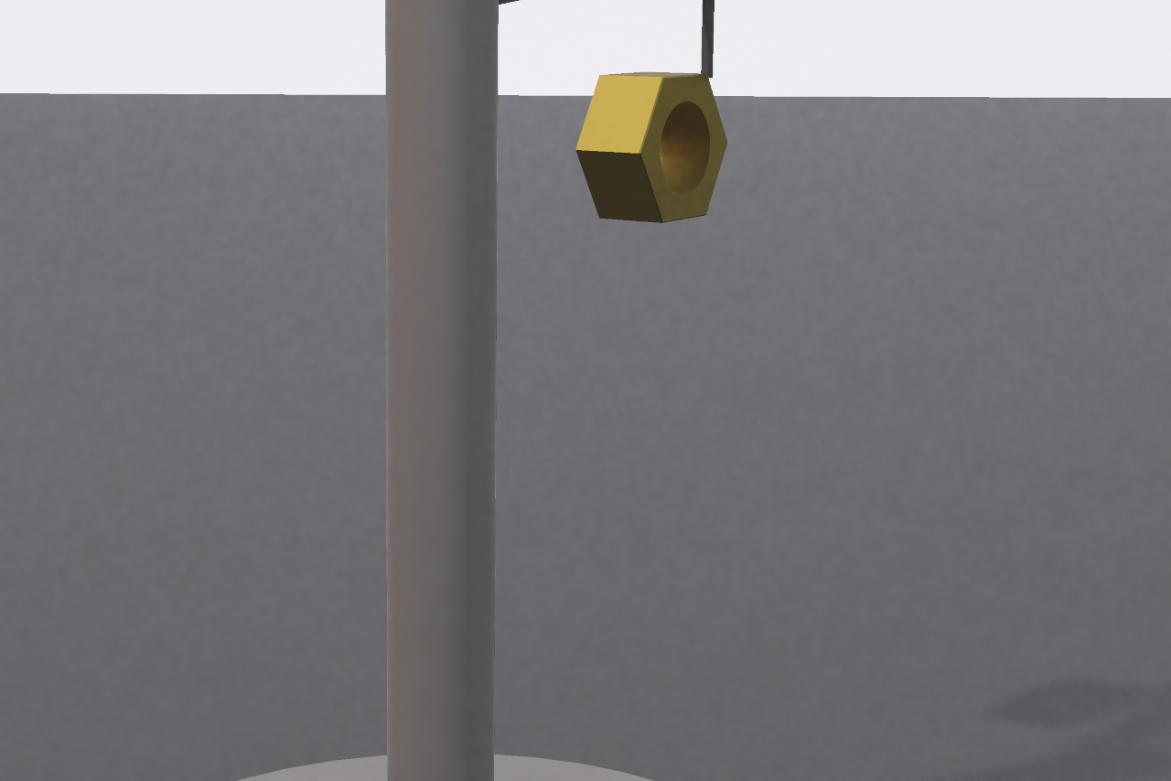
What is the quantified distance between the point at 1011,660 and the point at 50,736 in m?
0.271

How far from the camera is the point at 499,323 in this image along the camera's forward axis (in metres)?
1.330

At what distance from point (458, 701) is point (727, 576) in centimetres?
31.2

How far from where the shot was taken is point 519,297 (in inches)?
57.00

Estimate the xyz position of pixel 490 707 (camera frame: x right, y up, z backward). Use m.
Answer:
(-0.019, -0.063, -0.448)

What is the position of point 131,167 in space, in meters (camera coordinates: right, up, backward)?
(-0.509, 0.250, -2.526)

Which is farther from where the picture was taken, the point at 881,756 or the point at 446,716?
the point at 881,756

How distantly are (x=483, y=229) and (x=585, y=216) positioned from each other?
5.214 ft

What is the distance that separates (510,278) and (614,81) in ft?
3.451

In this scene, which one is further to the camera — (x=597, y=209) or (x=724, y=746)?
(x=724, y=746)

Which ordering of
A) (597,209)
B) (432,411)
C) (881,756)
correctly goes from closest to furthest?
(432,411)
(597,209)
(881,756)

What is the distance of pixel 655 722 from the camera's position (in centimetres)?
59.3

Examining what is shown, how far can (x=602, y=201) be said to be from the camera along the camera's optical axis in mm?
504

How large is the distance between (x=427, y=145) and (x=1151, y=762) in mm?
263

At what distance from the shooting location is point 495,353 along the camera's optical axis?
1.437 ft

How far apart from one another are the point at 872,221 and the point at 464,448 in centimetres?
159.5

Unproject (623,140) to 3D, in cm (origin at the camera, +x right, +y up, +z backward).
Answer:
(0.8, 5.5, -49.1)

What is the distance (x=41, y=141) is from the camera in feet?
9.767

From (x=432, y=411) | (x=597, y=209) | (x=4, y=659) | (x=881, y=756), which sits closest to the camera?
(x=432, y=411)

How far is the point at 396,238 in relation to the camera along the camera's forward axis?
16.89 inches

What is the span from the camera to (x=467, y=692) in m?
0.442

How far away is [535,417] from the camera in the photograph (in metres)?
1.028
